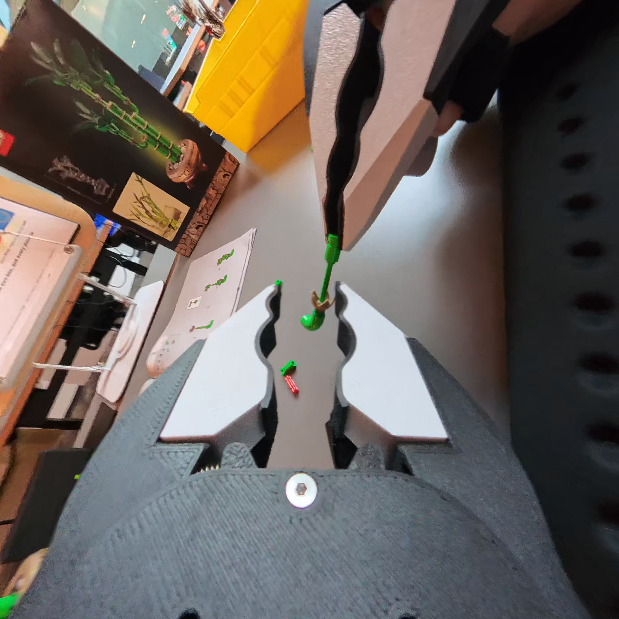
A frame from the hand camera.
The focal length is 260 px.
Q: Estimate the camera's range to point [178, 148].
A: The distance from the camera to point [178, 148] is 39.5 cm.
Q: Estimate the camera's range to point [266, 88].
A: The distance from the camera to point [266, 88] is 35.4 cm.
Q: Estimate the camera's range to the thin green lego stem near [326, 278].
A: The distance from the camera to the thin green lego stem near [326, 278] is 14.3 cm.
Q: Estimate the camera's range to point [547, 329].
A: The distance from the camera to point [547, 329] is 9.7 cm.
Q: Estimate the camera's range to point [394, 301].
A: The distance from the camera to point [394, 301] is 16.5 cm.
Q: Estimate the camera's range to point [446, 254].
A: The distance from the camera to point [446, 254] is 15.4 cm.
